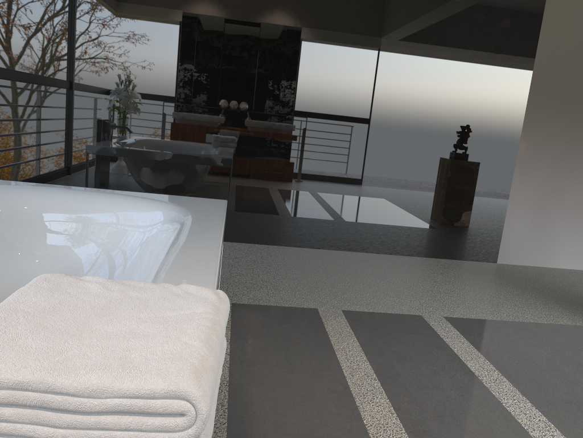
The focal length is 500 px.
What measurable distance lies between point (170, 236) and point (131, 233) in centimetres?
40

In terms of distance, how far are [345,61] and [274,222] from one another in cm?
124

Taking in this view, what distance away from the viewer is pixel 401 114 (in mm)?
3628

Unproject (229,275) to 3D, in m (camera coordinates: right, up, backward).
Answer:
(-0.36, -0.35, -2.92)

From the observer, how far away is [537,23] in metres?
3.60

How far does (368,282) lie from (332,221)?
2.51ft

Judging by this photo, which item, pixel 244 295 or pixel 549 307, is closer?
pixel 244 295

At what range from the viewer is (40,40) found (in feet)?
10.8

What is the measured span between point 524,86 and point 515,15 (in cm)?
50

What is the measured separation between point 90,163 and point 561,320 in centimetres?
309

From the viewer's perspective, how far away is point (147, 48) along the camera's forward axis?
337 centimetres

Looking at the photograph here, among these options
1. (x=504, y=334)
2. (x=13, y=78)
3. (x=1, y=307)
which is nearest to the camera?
(x=1, y=307)

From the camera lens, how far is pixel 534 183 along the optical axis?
3834 mm

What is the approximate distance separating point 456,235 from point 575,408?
210cm

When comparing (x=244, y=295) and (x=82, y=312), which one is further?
(x=244, y=295)

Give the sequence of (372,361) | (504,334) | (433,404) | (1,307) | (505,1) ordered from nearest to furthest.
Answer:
(1,307) → (433,404) → (372,361) → (504,334) → (505,1)

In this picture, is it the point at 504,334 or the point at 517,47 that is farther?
the point at 517,47

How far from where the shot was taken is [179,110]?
3.47m

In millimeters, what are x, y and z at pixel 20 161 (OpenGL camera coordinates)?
(-1838, 357, -3421)

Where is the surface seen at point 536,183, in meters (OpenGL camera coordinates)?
(1.86, 0.23, -3.84)

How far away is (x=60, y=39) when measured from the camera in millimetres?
3303

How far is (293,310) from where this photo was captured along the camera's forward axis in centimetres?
248

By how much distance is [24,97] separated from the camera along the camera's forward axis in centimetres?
335
